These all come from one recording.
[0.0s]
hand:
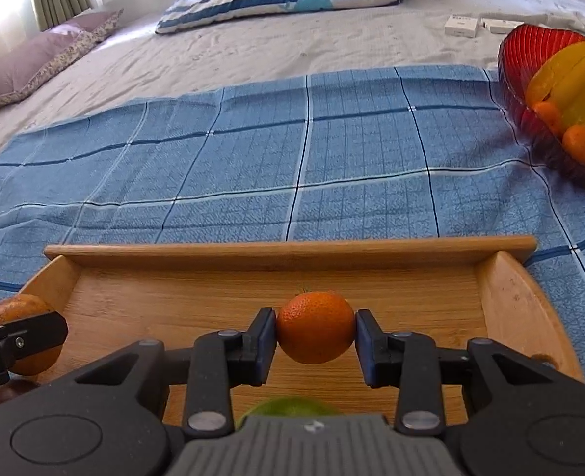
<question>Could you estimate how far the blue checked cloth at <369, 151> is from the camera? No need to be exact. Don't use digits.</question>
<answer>Thirteen inches</answer>
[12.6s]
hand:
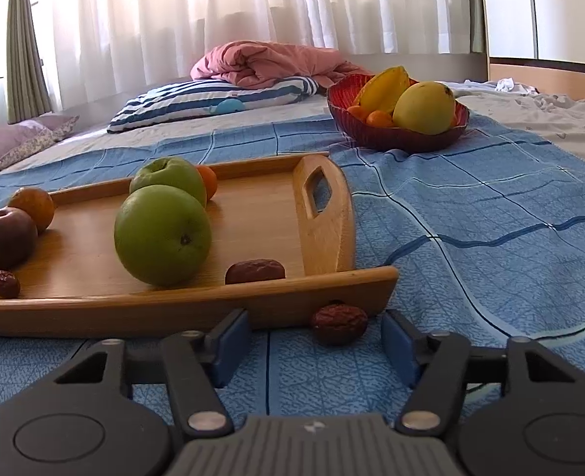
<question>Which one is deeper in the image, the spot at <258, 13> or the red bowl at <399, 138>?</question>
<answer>The spot at <258, 13></answer>
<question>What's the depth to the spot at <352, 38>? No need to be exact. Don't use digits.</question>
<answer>Fifty-nine inches</answer>
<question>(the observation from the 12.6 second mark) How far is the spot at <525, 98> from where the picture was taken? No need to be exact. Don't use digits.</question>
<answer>Thirty-three inches</answer>
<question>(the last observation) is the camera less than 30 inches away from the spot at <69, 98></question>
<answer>No</answer>
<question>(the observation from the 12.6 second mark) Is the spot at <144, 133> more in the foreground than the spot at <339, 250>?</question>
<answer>No</answer>
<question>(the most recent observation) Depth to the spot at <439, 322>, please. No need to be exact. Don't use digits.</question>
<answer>Six inches</answer>
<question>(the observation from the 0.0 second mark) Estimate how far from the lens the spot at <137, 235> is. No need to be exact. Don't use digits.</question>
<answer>Twelve inches</answer>
